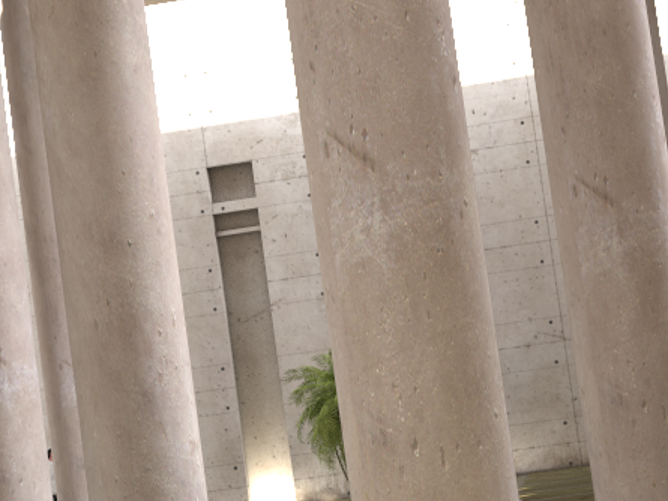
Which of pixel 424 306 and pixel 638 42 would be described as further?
pixel 638 42

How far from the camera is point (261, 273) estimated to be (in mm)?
28674

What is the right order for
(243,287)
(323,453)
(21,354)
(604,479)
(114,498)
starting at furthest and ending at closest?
(243,287) → (323,453) → (21,354) → (114,498) → (604,479)

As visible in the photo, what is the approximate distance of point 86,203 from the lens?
921 centimetres

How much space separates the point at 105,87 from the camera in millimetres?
9318

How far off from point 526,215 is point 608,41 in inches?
760

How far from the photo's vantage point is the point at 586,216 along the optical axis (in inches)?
331

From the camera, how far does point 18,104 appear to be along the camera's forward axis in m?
18.8

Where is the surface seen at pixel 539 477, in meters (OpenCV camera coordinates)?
(3.97, 4.39, 25.30)

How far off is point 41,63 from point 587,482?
49.6 feet

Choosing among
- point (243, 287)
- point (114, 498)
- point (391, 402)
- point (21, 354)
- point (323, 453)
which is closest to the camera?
point (391, 402)

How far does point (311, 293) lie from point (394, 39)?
871 inches

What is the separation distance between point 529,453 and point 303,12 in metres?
21.8

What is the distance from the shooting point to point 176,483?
29.6ft

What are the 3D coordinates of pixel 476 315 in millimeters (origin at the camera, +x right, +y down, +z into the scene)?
(664, 303, 6160)

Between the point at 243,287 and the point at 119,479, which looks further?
the point at 243,287

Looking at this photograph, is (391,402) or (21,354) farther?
(21,354)

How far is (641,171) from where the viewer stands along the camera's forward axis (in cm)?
838

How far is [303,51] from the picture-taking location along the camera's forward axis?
251 inches

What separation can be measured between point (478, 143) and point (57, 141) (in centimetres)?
1930

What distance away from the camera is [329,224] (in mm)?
6265

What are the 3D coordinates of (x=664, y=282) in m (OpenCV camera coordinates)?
(2.09, 0.20, 8.30)

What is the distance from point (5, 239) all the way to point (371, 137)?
31.9 ft
